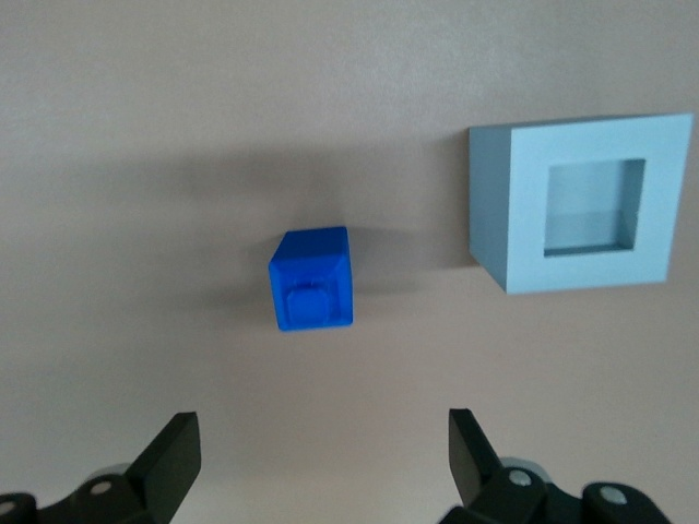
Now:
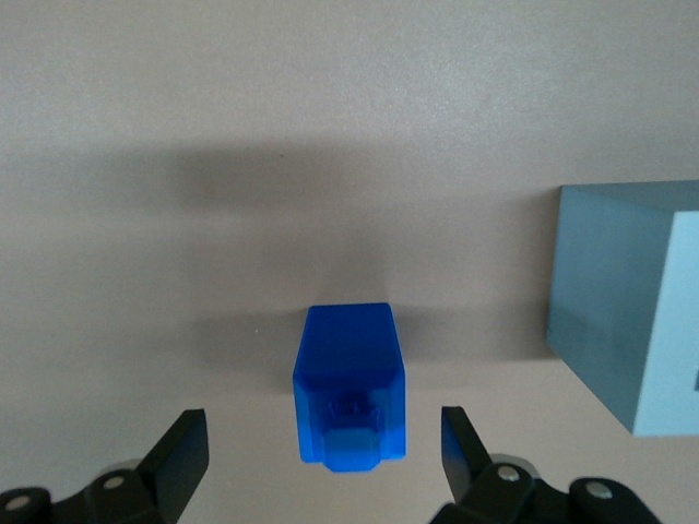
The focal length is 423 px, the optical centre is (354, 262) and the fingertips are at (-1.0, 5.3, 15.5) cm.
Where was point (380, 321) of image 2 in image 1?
[336, 235]
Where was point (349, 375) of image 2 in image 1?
[307, 260]
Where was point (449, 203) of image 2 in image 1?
[385, 145]
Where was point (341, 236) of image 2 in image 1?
[305, 177]
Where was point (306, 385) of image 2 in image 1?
[278, 269]
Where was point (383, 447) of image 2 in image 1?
[331, 305]
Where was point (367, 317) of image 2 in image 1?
[327, 234]
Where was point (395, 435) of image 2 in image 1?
[342, 301]
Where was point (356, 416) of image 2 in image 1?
[312, 286]
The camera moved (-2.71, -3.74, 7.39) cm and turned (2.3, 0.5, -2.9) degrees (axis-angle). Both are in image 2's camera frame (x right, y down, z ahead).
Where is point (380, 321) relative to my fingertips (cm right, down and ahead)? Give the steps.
Same point in image 1: (336, 235)
Lens distortion: small
Without the rotation = (336, 235) rotated by (-2.3, -0.5, 2.9) degrees = (333, 251)
Parallax in y = 251 - 321 = -70 px
Pixels from centre = 251 - 262 = -11 px
Depth = (focal length * move down - pixels from centre * move ahead) / parallax = (423 * (-3.74) - (-11) * 7.39) / (-70) = (-1582.02 - (-81.29)) / (-70) = -1500.73 / (-70) = 21.4 cm
Right of the camera = (x - centre x) * depth / focal length = (380 - 354) * 21.4 / 423 = 1.3 cm
Down from the camera = (y - centre y) * depth / focal length = (321 - 262) * 21.4 / 423 = 3.0 cm
Offset = (right, down, depth) - fingertips = (1.3, 3.0, 21.4) - (-1.0, 5.3, 15.5) = (2.3, -2.3, 5.9) cm
Between the fingers? no
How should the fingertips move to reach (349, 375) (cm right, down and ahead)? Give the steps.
Same point in image 1: (307, 260)
Lens distortion: small
Without the rotation = (307, 260) rotated by (-2.3, -0.5, 2.9) degrees = (303, 275)
Parallax in y = 275 - 375 = -100 px
Pixels from centre = 275 - 262 = 13 px
Depth = (focal length * move down - pixels from centre * move ahead) / parallax = (423 * (-3.74) - 13 * 7.39) / (-100) = (-1582.02 - 96.07) / (-100) = -1678.09 / (-100) = 16.8 cm
Right of the camera = (x - centre x) * depth / focal length = (349 - 354) * 16.8 / 423 = -0.2 cm
Down from the camera = (y - centre y) * depth / focal length = (375 - 262) * 16.8 / 423 = 4.5 cm
Offset = (right, down, depth) - fingertips = (-0.2, 4.5, 16.8) - (-1.0, 5.3, 15.5) = (0.8, -0.8, 1.3) cm
Between the fingers? maybe
